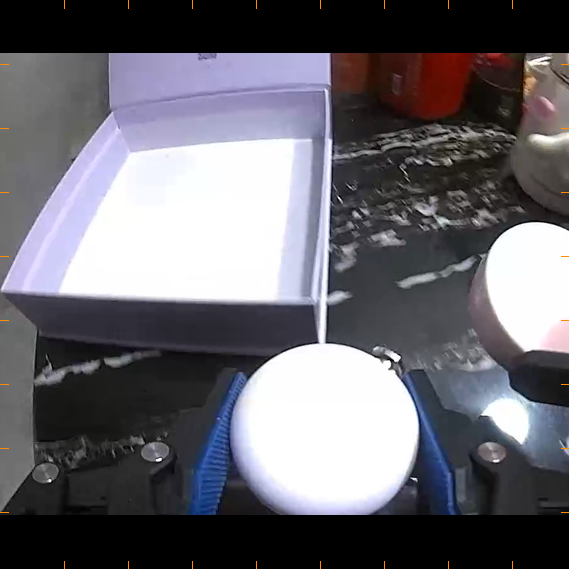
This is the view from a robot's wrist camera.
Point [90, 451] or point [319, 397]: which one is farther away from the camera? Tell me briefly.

Of point [90, 451] and point [319, 397], the one sitting further away is point [90, 451].

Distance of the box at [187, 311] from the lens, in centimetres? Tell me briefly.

The box at [187, 311] appears at a camera distance of 20.9cm.

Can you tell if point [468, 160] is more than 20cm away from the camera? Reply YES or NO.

YES.

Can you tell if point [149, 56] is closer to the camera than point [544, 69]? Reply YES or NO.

NO.

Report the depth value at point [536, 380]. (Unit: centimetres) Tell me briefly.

Point [536, 380] lies at roughly 8.4cm from the camera.

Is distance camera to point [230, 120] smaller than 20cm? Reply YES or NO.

NO.

